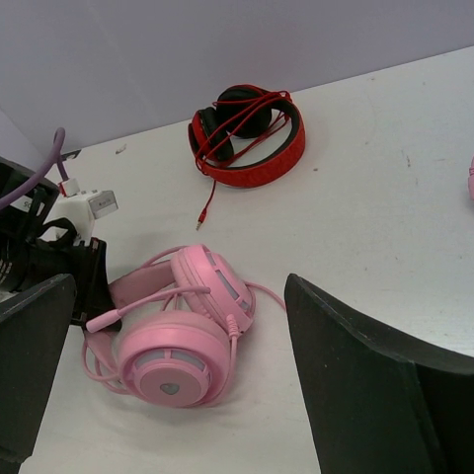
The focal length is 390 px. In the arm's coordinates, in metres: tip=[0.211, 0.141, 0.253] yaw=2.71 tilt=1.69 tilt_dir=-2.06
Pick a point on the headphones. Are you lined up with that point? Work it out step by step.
Headphones: pixel (173, 359)
Going straight down, the gripper lands at: (328, 466)
Offset right in the picture ≈ -0.093 m
Offset up in the picture ≈ 0.070 m
Picture right, in the arm's axes = (cos(yaw), sin(yaw)) = (cos(2.71), sin(2.71)) = (-0.908, 0.418)
Picture up, in the arm's axes = (-sin(yaw), cos(yaw)) = (-0.418, -0.908)
Move = offset right × picture right + offset up × picture up = -0.093 × (-0.908, 0.418) + 0.070 × (-0.418, -0.908) = (0.055, -0.102) m
Goal = tip + move = (0.211, 0.141) + (0.055, -0.102) = (0.266, 0.039) m
Length of the move = √(0.055² + (-0.102)²) = 0.116 m
Lined up (within 0.02 m)? 0.116 ≥ 0.02, so no
